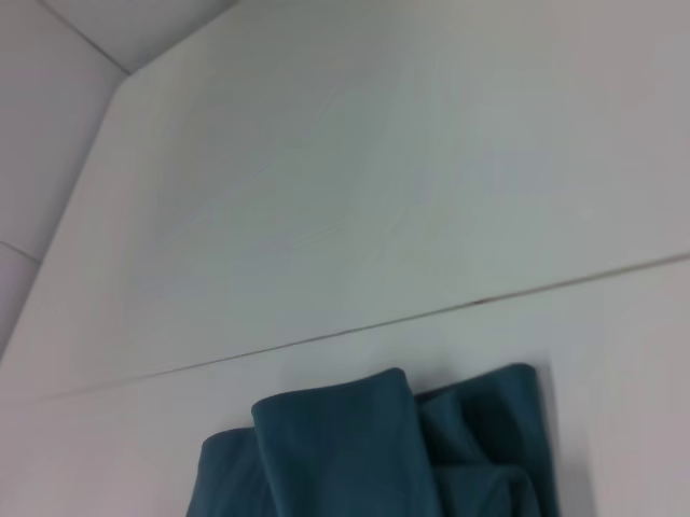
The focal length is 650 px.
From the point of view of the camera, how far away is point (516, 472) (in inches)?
12.48

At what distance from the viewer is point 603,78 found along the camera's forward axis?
446 mm

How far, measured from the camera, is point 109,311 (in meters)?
0.73

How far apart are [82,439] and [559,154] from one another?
1.661 ft

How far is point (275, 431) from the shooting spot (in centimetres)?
38.4

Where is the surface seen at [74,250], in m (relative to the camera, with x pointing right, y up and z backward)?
(-0.372, 0.014, -0.885)

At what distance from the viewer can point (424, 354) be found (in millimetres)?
426

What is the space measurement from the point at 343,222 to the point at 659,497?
0.32m

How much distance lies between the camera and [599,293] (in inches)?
14.56

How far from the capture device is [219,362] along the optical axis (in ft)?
1.84

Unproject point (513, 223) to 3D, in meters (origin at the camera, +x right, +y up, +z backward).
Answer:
(0.107, 0.025, -0.433)

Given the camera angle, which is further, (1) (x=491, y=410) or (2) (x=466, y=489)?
(1) (x=491, y=410)

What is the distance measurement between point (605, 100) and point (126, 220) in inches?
23.65

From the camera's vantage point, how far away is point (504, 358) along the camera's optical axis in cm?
38.8

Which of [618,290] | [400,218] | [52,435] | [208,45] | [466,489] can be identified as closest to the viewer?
[466,489]

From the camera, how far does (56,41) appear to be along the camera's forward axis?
3.357ft

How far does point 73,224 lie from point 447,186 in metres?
0.64

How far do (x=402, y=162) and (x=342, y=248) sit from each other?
8.7 centimetres

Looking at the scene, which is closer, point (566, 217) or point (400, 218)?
point (566, 217)

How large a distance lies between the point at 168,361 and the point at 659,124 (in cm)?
45.0

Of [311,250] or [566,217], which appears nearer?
[566,217]

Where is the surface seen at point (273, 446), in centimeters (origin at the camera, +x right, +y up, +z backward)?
(-4.5, -10.7, -37.8)

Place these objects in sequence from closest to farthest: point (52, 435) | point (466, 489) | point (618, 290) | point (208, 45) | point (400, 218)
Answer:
point (466, 489) < point (618, 290) < point (400, 218) < point (52, 435) < point (208, 45)
